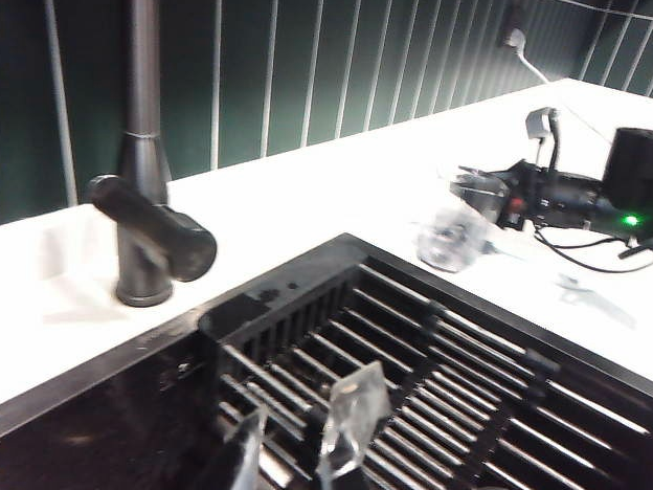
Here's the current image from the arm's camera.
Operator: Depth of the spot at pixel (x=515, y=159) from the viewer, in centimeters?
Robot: Approximately 96.6 centimeters.
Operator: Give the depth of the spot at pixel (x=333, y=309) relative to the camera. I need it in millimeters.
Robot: 514 millimeters from the camera.
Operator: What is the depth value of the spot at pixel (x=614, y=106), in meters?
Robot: I'd say 1.689 meters.
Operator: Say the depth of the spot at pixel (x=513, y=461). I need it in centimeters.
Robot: The spot at pixel (x=513, y=461) sits about 40.6 centimeters away.
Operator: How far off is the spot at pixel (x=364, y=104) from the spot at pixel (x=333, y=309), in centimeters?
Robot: The distance is about 35.5 centimeters.
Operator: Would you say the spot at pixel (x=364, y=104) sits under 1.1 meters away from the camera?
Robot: yes
